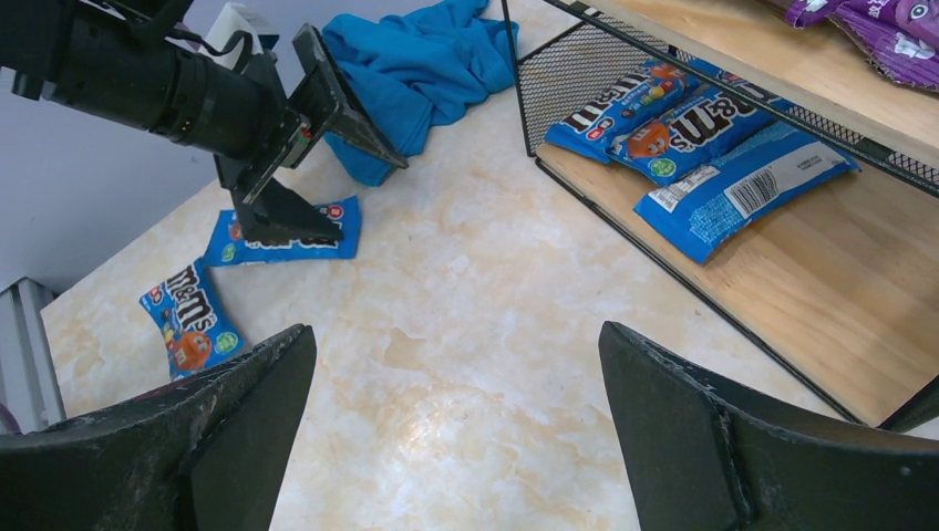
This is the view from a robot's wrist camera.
The along-axis distance from the fingertips to the blue bag @ (781, 163) works out to seventeen centimetres.
In the photo, the blue bag @ (781, 163) is found to the right of the gripper.
